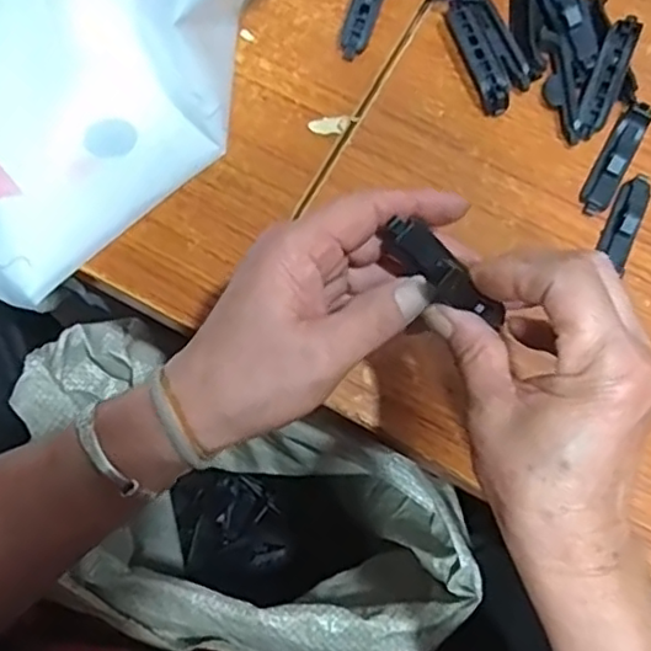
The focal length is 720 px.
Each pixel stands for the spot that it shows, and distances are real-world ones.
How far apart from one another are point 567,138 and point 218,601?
0.361 m

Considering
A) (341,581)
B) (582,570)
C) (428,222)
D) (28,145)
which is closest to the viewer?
(582,570)

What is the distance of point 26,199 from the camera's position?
0.415 metres

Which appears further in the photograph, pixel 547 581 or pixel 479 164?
pixel 479 164

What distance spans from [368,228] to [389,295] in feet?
0.098

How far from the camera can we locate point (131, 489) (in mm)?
291

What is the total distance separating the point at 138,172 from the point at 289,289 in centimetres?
19.8

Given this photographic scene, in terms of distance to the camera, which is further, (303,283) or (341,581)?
(341,581)

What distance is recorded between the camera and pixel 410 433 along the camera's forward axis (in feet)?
1.319

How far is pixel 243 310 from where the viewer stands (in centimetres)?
29.1

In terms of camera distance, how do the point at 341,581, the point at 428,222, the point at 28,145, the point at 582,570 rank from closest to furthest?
the point at 582,570, the point at 428,222, the point at 28,145, the point at 341,581

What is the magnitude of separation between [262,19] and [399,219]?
236 mm

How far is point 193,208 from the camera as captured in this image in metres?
0.437

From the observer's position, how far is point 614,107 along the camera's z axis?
0.454m

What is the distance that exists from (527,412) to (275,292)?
109 millimetres

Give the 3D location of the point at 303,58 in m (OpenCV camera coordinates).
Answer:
(-0.015, -0.169, 0.467)

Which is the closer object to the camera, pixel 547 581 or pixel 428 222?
pixel 547 581

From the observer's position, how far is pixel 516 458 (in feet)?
0.897

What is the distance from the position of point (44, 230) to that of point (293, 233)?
19.2cm

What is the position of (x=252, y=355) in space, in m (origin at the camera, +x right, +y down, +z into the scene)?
(-0.029, 0.012, 0.283)

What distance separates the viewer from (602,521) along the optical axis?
10.71 inches

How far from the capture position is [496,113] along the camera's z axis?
0.456m

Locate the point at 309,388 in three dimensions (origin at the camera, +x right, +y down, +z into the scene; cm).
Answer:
(-0.7, 2.5, 28.6)
